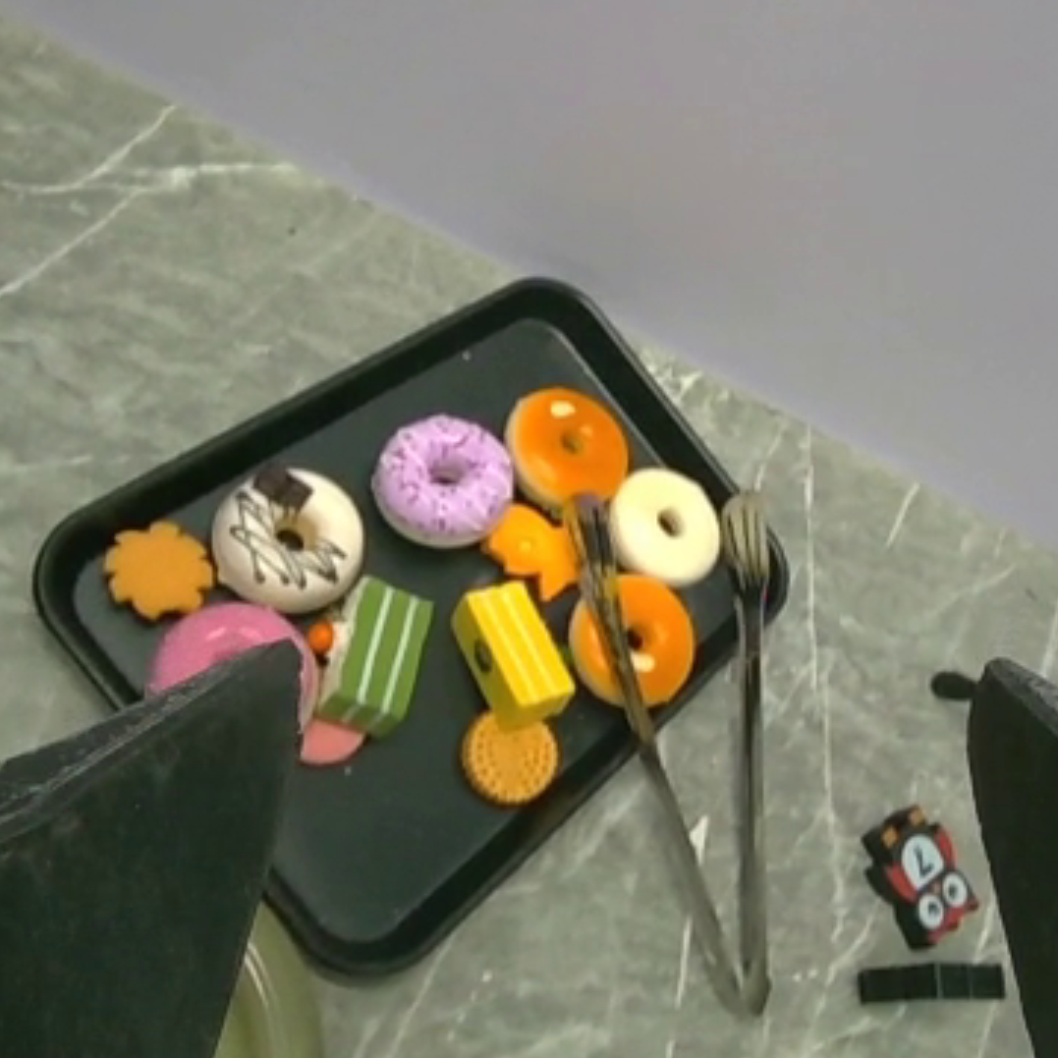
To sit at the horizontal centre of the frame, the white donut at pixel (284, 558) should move right.
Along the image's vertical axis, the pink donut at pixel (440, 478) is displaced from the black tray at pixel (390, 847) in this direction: up.
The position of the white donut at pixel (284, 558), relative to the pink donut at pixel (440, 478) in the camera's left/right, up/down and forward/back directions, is 5.7 cm left, 3.9 cm down and 6.8 cm back.
